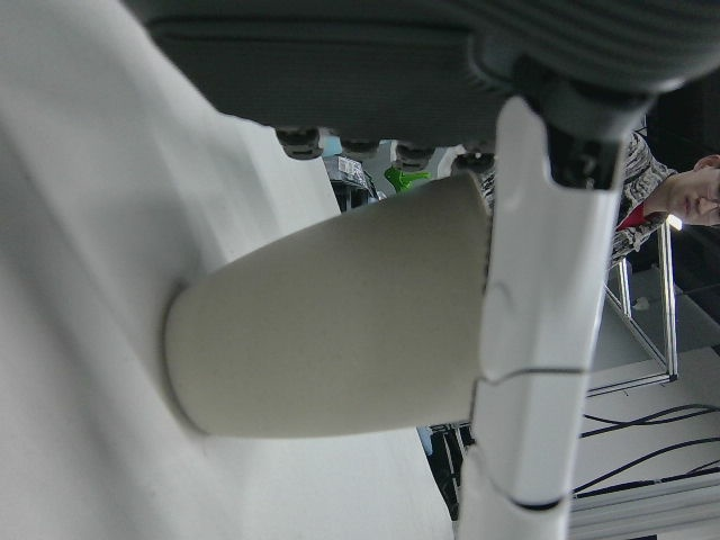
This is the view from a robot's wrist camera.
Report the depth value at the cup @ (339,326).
14.4 centimetres
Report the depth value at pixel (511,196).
8.2 centimetres
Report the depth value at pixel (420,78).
8.9 centimetres
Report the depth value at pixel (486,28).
7.0 centimetres
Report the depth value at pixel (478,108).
9.7 centimetres
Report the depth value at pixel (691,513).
66.1 centimetres
